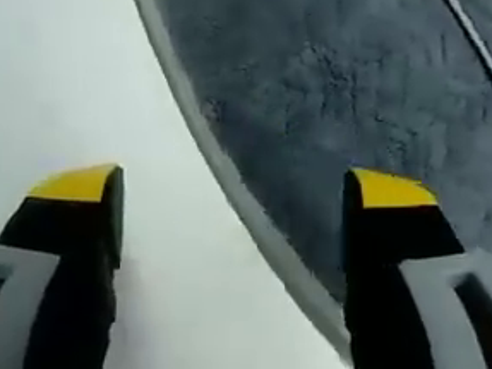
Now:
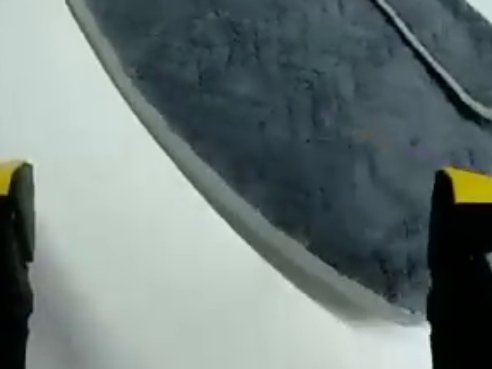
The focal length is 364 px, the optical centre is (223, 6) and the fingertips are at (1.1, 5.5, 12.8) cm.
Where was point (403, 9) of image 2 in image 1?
out of view
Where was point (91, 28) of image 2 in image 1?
[164, 48]
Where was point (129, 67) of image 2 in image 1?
[205, 103]
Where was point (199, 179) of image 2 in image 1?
[270, 247]
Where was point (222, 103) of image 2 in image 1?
[308, 161]
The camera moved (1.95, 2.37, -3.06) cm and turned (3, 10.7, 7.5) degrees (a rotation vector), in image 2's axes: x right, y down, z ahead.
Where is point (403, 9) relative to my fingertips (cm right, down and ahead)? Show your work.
Same point in image 1: out of view, so can't triangulate
Estimated depth ≈ 24.7 cm
Right of the camera ≈ 13.4 cm
Down from the camera ≈ 0.2 cm
From the fingertips = (right, down, depth) − fingertips = (13.4, 0.2, 24.7) − (1.1, 5.5, 12.8) = (12.3, -5.3, 11.9) cm
Between the fingers? no
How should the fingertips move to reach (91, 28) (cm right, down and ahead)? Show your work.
Same point in image 1: (164, 48)
Lens distortion: small
Without the rotation = (164, 48) rotated by (-3, -10.7, -7.5) degrees = (98, 82)
Disparity in y = 82 − 28 = 54 px
Pixels from centre = 82 − 6 = 76 px
Depth = (focal length × move down − pixels from centre × move ahead) / disparity = (364 × 2.37 − 76 × (-3.06)) / 54 = (862.68 − (-232.56)) / 54 = 1095.24 / 54 = 20.3 cm
Right of the camera ≈ -7.7 cm
Down from the camera ≈ 1.3 cm
From the fingertips = (right, down, depth) − fingertips = (-7.7, 1.3, 20.3) − (1.1, 5.5, 12.8) = (-8.8, -4.2, 7.5) cm
Between the fingers? no
